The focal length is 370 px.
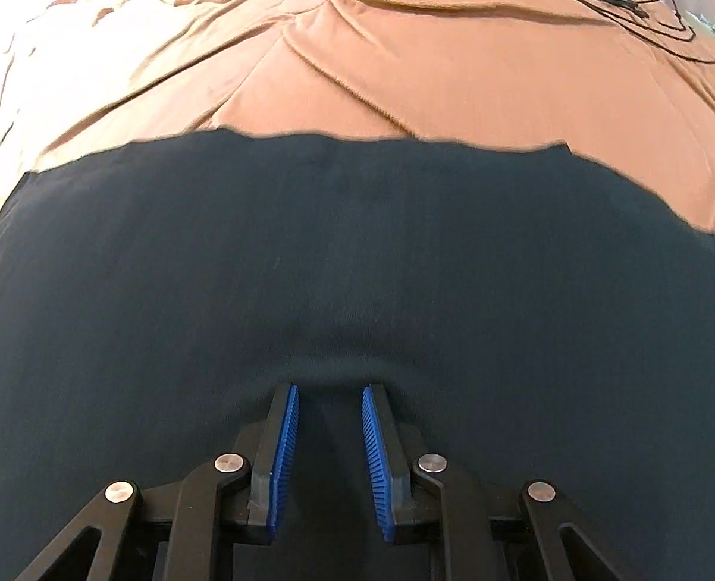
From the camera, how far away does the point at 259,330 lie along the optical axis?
0.463ft

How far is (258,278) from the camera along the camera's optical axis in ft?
0.497

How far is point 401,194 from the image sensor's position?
0.536 feet

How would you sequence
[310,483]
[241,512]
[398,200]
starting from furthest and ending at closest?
[398,200], [310,483], [241,512]

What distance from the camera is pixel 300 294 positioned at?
0.146 metres

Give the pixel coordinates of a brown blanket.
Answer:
(453, 60)

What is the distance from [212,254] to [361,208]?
0.228 feet

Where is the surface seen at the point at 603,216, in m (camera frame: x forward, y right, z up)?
(0.145, 0.114, 0.035)

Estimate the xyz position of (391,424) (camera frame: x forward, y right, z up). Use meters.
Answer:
(0.099, 0.010, -0.037)

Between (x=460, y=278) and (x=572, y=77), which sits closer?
(x=460, y=278)

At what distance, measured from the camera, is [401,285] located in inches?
5.64

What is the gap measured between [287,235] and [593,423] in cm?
14.6

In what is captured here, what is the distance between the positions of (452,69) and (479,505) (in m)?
0.242

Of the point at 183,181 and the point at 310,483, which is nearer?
the point at 310,483

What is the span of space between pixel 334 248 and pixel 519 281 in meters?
0.076

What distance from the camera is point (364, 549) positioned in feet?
0.330

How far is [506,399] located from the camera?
4.80 inches

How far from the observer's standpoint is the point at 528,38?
9.00 inches
